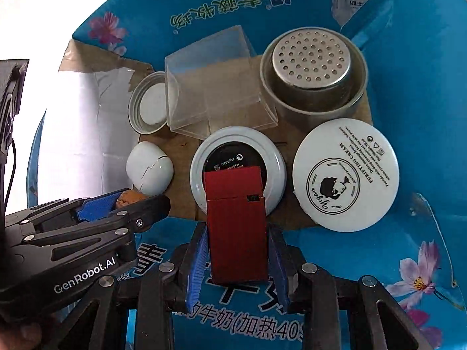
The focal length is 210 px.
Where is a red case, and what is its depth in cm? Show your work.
Location: (235, 216)
Opposite edges: (208, 227), (265, 223)
Apparent size = √((265 − 208)² + (227 − 223)²) = 57 px
True size ≈ 3.0 cm
Distance = focal length × true size / apparent size = 210 × 3.0 / 57 = 11.1 cm
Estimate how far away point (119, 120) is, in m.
0.195
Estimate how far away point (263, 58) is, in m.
0.114
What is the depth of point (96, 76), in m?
0.168
